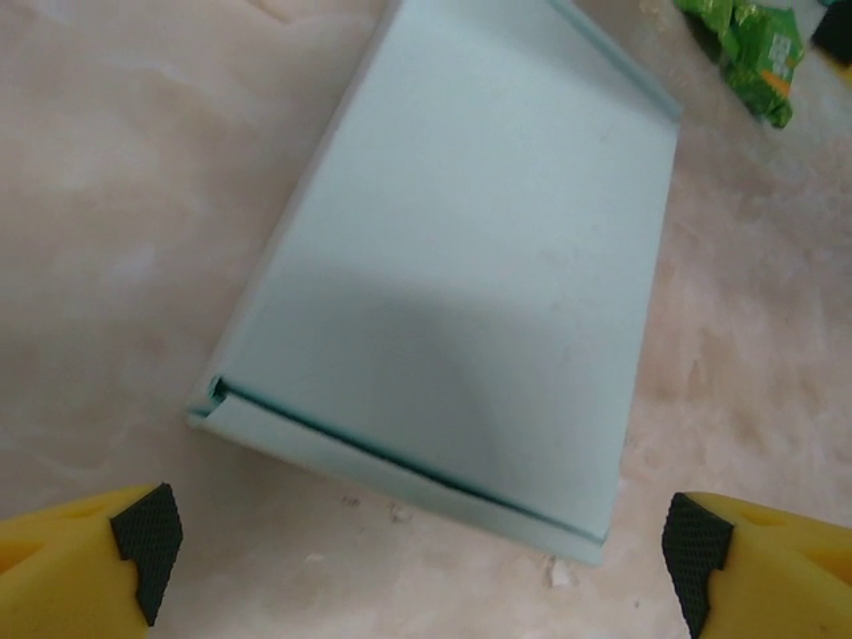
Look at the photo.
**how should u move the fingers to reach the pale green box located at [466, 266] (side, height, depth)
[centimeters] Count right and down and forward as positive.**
(+1.0, -3.0, +4.7)

